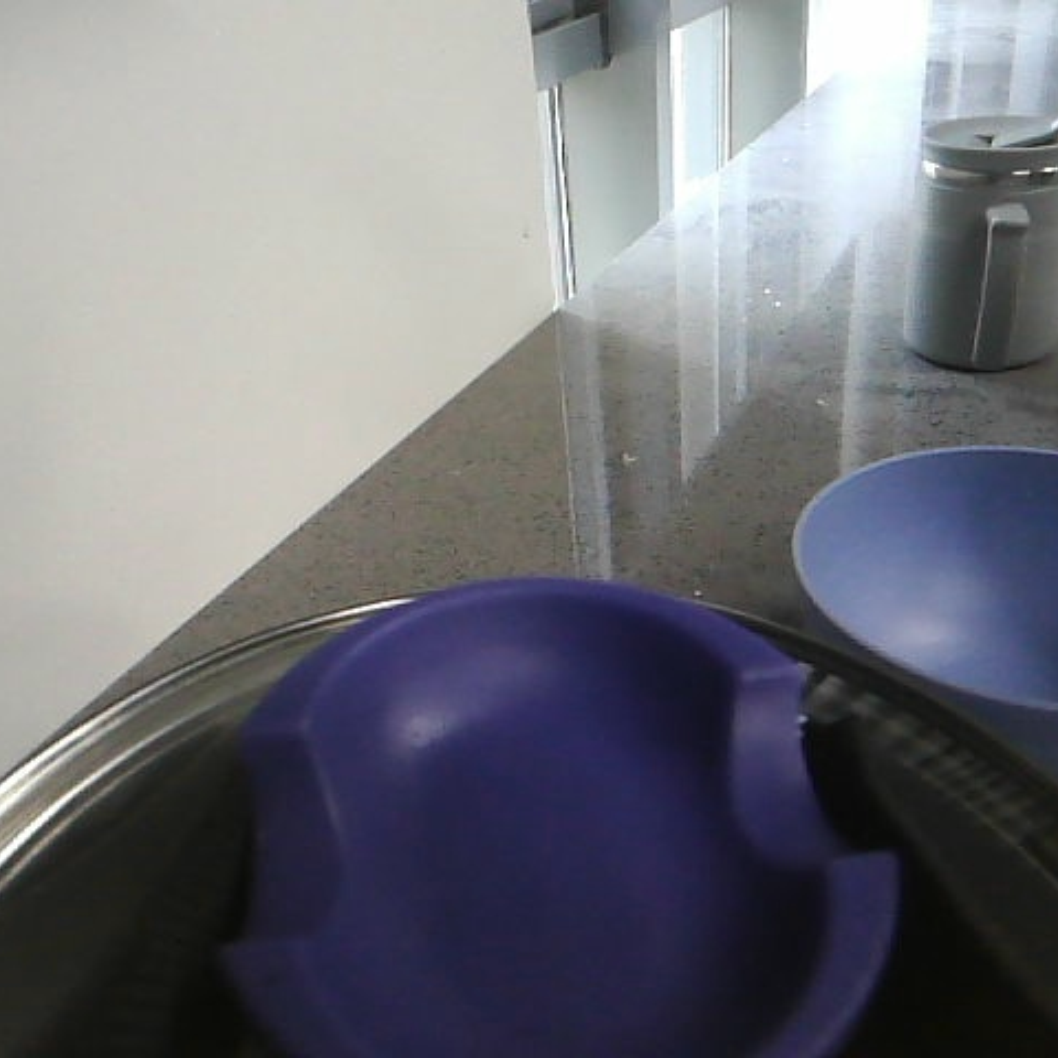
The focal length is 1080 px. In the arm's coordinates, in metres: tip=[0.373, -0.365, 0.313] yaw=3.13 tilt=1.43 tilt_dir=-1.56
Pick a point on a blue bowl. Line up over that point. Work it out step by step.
Blue bowl: pixel (1037, 574)
Going straight down, the gripper lands at: (549, 793)
Offset right in the picture ≈ 0.174 m
Offset up in the picture ≈ 0.270 m
Picture right, in the arm's axes = (cos(yaw), sin(yaw)) = (cos(3.13), sin(3.13)) = (-1.000, 0.012)
Picture up, in the arm's axes = (-sin(yaw), cos(yaw)) = (-0.012, -1.000)
Move = offset right * picture right + offset up * picture up = 0.174 * (-1.000, 0.012) + 0.270 * (-0.012, -1.000) = (-0.177, -0.268) m
New position = tip + move = (0.373, -0.365) + (-0.177, -0.268) = (0.196, -0.633) m
Distance to move = sqrt((-0.177)^2 + (-0.268)^2) = 0.321 m
Lined up before the move (within 0.02 m)? 0.321 >= 0.02, so no
